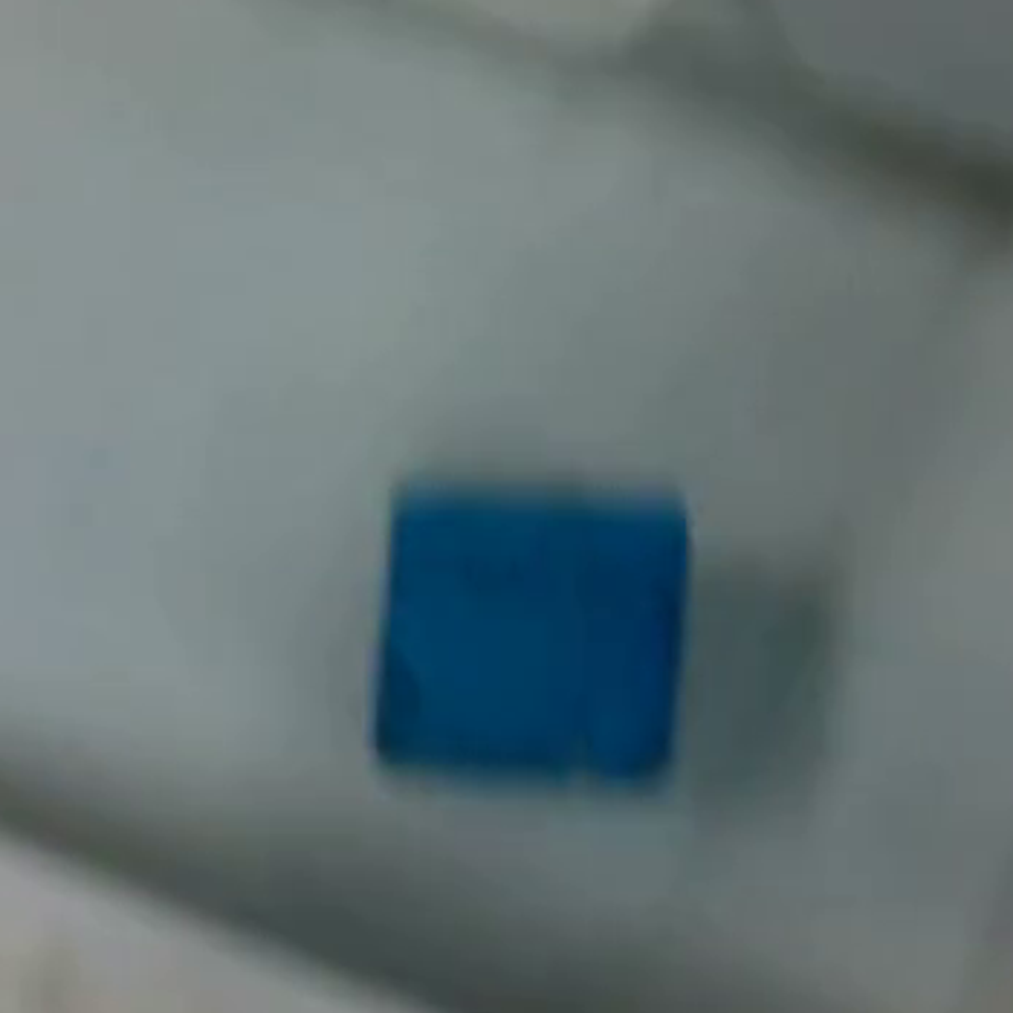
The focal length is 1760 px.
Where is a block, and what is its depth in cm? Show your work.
Pixel: (533, 635)
Opposite edges: (382, 622), (680, 638)
Size in pixels = √((680 − 382)² + (638 − 622)²) = 298 px
Actual size ≈ 4.9 cm
Depth = focal length × actual size ÷ size in pixels = 1760 × 4.9 ÷ 298 = 28.9 cm
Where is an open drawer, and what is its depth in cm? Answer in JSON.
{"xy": [400, 331], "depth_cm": 36.8}
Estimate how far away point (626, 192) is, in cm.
35.9
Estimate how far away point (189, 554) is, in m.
0.357
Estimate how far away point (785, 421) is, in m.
0.361
